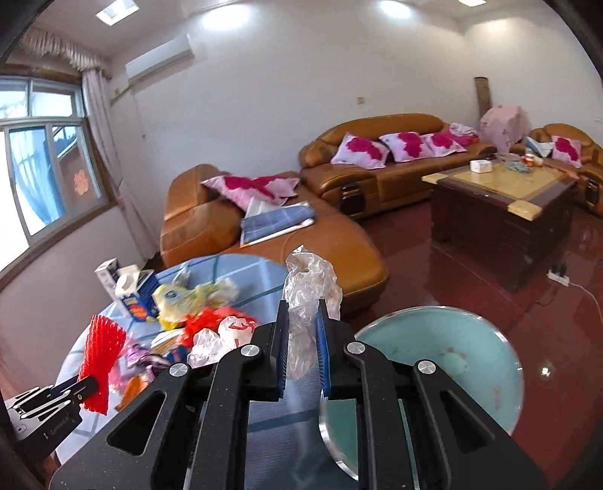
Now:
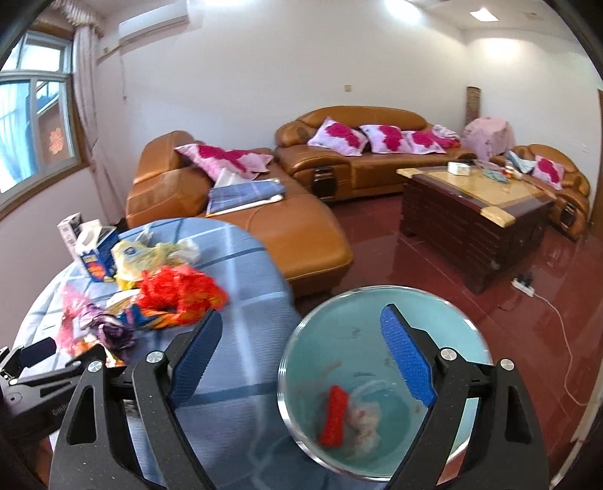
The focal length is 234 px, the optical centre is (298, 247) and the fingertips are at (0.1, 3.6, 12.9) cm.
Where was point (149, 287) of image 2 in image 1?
[193, 329]
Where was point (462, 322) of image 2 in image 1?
[492, 333]
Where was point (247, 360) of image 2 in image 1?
[290, 391]
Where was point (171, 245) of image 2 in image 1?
[210, 286]
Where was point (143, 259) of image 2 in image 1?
[184, 301]
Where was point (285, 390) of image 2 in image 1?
[326, 415]
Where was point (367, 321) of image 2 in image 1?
[402, 343]
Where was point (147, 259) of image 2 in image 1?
[188, 301]
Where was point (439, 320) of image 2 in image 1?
[469, 336]
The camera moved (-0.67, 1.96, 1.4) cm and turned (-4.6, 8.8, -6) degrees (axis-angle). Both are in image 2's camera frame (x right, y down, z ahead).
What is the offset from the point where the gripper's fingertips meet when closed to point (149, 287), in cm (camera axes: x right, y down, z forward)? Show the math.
In image 1: (193, 329)
Lens distortion: too large to triangulate
Depth by eye ≈ 23.9 cm
Right of the camera ≈ -18.1 cm
Down from the camera ≈ 4.8 cm
Offset = (right, down, depth) − fingertips = (-18.1, 4.8, 23.9) − (0.1, 3.6, 12.9) = (-18.2, 1.2, 11.0) cm
Between the fingers? no
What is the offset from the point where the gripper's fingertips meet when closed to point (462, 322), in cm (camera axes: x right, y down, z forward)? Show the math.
In image 1: (492, 333)
Lens distortion: too large to triangulate
Depth by eye ≈ 20.7 cm
Right of the camera ≈ 18.7 cm
Down from the camera ≈ 8.5 cm
Offset = (right, down, depth) − fingertips = (18.7, 8.5, 20.7) − (0.1, 3.6, 12.9) = (18.6, 4.9, 7.8) cm
Between the fingers? no
